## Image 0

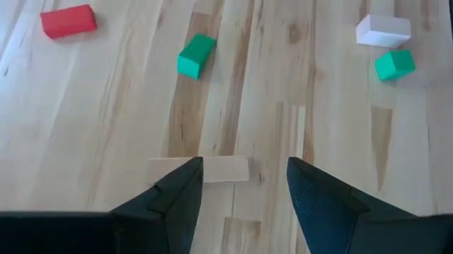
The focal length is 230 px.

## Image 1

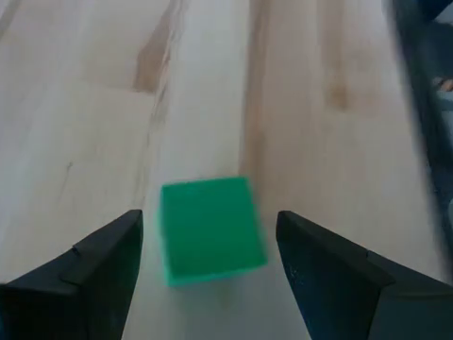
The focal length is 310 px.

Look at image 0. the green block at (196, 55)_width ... 3.3 cm
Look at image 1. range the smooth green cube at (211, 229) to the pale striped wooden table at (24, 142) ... 9.3 cm
